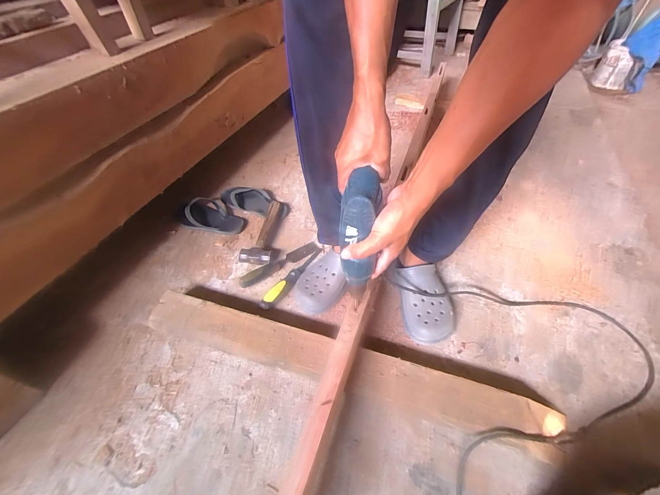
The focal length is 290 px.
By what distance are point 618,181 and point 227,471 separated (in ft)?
4.674

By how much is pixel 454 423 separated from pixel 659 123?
1.851 metres

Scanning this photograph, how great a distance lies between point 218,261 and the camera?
82.7cm

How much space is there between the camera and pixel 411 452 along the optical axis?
1.695ft

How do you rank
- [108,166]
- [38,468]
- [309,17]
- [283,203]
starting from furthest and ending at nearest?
[283,203]
[108,166]
[38,468]
[309,17]

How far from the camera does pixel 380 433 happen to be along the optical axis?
0.536 m

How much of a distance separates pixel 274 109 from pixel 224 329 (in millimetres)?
1103

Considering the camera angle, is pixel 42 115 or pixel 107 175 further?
pixel 107 175

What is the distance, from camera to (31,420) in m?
0.583

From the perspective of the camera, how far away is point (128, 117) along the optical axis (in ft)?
2.263

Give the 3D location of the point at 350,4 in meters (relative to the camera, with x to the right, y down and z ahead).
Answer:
(0.023, -0.279, 0.329)

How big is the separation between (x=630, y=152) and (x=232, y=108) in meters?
1.553

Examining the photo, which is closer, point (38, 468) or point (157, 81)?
point (38, 468)

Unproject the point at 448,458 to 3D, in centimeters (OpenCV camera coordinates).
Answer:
(21.0, 37.3, 50.6)

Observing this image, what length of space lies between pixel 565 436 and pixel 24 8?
59.80 inches

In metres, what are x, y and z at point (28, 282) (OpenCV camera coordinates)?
(-0.671, 0.078, 0.638)

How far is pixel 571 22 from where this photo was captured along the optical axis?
23.4 cm

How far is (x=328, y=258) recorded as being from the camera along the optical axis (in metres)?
0.724

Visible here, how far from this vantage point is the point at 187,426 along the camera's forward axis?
0.557 metres

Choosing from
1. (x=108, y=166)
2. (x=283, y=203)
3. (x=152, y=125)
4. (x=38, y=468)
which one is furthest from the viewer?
(x=283, y=203)

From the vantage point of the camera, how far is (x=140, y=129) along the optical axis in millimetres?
719

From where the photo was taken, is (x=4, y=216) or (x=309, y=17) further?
(x=4, y=216)

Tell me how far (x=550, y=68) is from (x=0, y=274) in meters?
0.947
